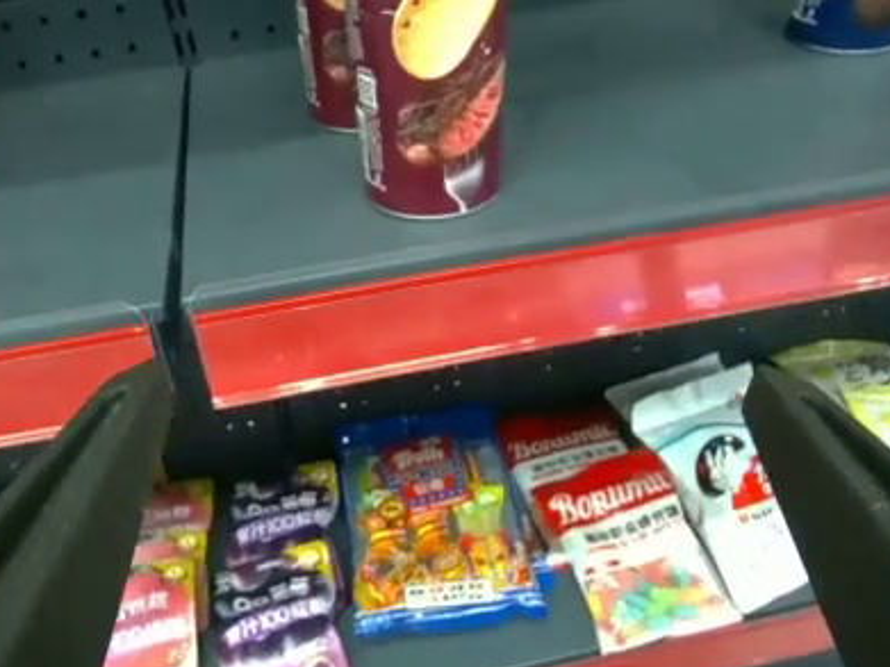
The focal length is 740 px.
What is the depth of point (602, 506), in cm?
66.8
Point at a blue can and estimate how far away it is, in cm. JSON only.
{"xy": [854, 35], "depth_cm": 42.9}
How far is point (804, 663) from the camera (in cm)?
100.9
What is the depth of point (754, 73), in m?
0.420
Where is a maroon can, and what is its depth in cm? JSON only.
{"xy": [435, 42], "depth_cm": 28.2}
